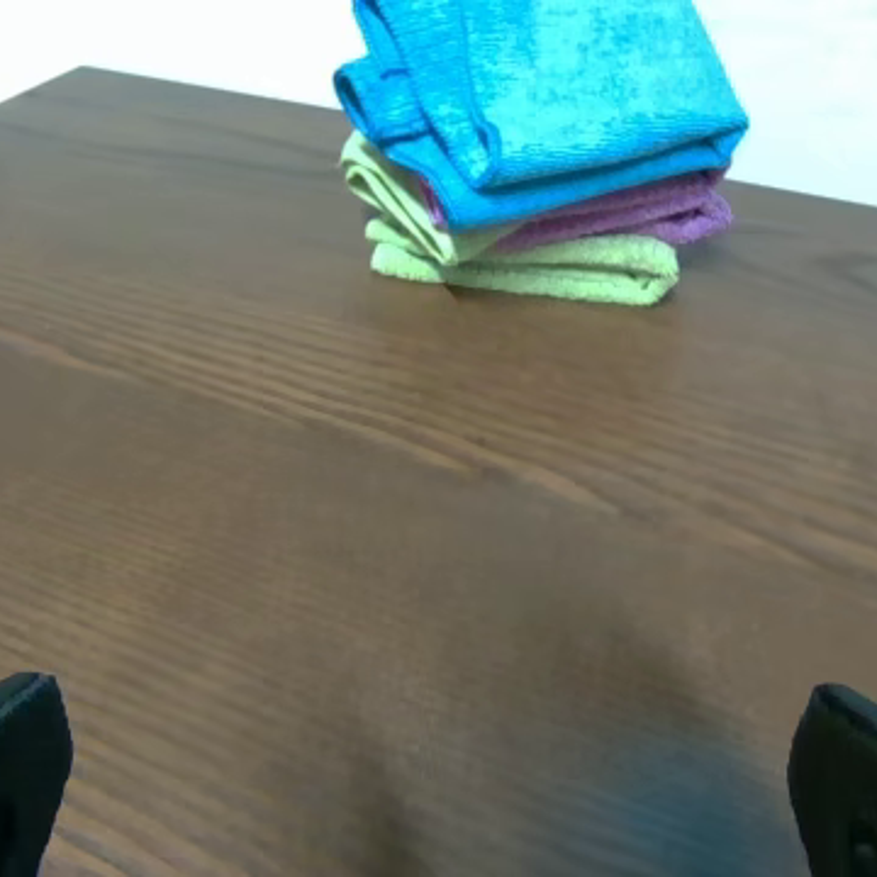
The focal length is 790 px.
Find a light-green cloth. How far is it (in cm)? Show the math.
Location: (617, 269)
Edge pixels: (374, 254), (678, 272)
Apparent size = √((678 - 374)² + (272 - 254)²) = 305 px
True size ≈ 16.0 cm
Depth = focal length × true size / apparent size = 790 × 16.0 / 305 = 41.4 cm
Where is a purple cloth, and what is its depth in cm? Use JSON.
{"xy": [676, 210], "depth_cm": 40.6}
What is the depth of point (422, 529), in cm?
30.2
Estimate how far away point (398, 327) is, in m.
0.401
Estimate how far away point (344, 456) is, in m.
0.331
